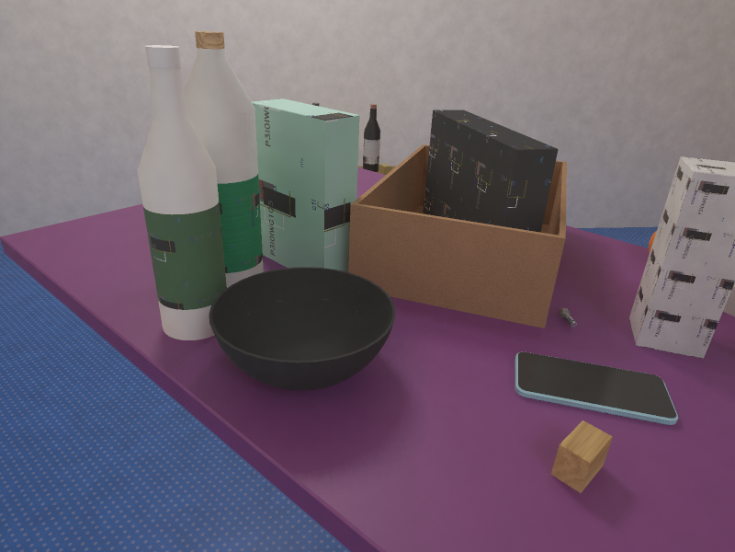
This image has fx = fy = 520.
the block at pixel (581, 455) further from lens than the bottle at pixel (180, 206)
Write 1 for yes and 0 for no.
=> 0
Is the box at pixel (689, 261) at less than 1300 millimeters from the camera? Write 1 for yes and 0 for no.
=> 1
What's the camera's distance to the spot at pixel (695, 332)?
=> About 583 millimeters.
